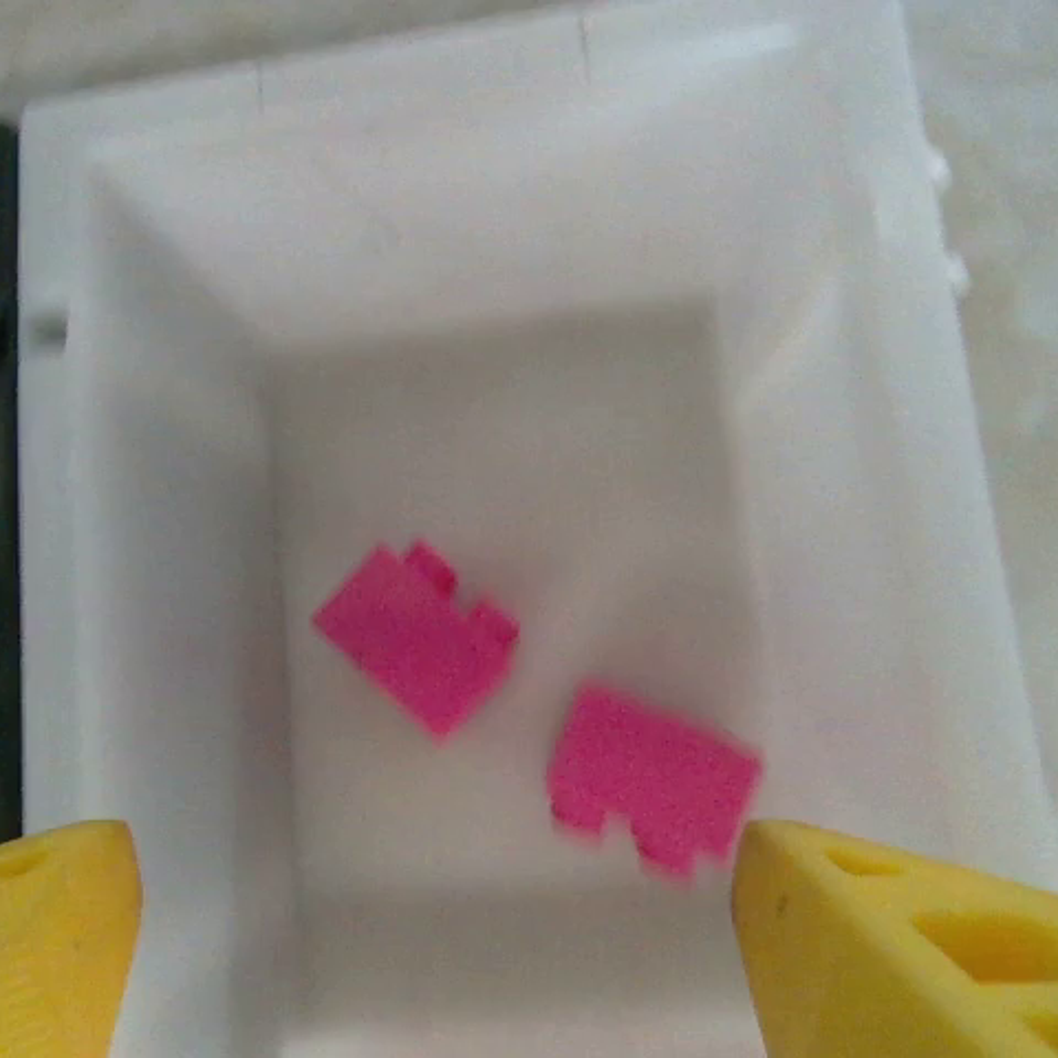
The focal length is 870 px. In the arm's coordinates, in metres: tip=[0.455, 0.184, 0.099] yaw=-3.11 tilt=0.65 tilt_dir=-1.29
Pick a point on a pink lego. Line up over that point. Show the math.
Pink lego: pixel (435, 655)
Spot straight below the gripper: (512, 783)
Error right in the image ≈ -0.010 m
Error up in the image ≈ 0.024 m
Image right, in the arm's axes = (cos(yaw), sin(yaw)) = (cos(-3.11), sin(-3.11)) = (-1.000, -0.032)
Image up, in the arm's axes = (-sin(yaw), cos(yaw)) = (0.032, -1.000)
Move = error right × image right + error up × image up = -0.010 × (-1.000, -0.032) + 0.024 × (0.032, -1.000) = (0.011, -0.024) m
Goal = tip + move = (0.455, 0.184) + (0.011, -0.024) = (0.466, 0.160) m
Distance to move = √(0.011² + (-0.024)²) = 0.026 m
Lined up to begin with (within 0.02 m)? 0.026 ≥ 0.02, so no
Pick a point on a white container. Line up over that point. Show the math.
White container: pixel (560, 296)
Spot straight below the gripper: (512, 783)
Error right in the image ≈ 0.013 m
Error up in the image ≈ 0.097 m
Image right, in the arm's axes = (cos(yaw), sin(yaw)) = (cos(-3.11), sin(-3.11)) = (-1.000, -0.032)
Image up, in the arm's axes = (-sin(yaw), cos(yaw)) = (0.032, -1.000)
Move = error right × image right + error up × image up = 0.013 × (-1.000, -0.032) + 0.097 × (0.032, -1.000) = (-0.010, -0.097) m
Goal = tip + move = (0.455, 0.184) + (-0.010, -0.097) = (0.445, 0.087) m
Distance to move = √((-0.010)² + (-0.097)²) = 0.098 m
Lined up to begin with (within 0.02 m)? 0.098 ≥ 0.02, so no
